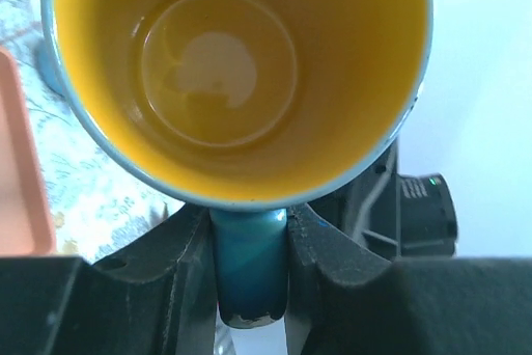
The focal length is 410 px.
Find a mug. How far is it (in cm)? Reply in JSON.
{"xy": [236, 32], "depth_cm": 13.6}
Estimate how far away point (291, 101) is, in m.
0.138
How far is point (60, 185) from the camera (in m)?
0.495
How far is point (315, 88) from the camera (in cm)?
13.0
